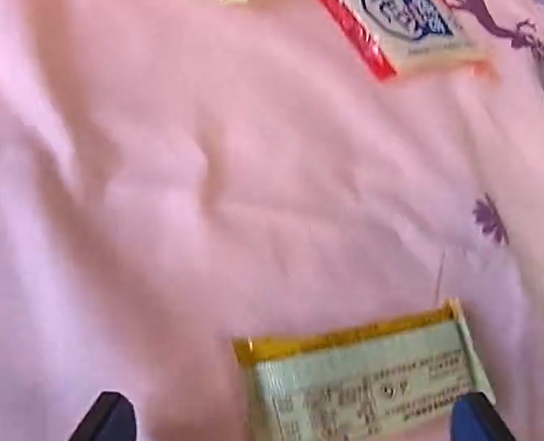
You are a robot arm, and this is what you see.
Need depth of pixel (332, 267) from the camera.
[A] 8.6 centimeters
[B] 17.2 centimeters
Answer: B
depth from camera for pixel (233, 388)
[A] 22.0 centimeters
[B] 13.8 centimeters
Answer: B
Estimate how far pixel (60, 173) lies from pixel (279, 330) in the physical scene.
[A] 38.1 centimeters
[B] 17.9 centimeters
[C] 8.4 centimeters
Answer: C
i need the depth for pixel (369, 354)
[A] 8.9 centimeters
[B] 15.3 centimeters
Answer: B
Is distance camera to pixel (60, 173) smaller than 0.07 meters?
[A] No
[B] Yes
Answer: A
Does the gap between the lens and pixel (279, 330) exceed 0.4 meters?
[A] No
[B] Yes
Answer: A
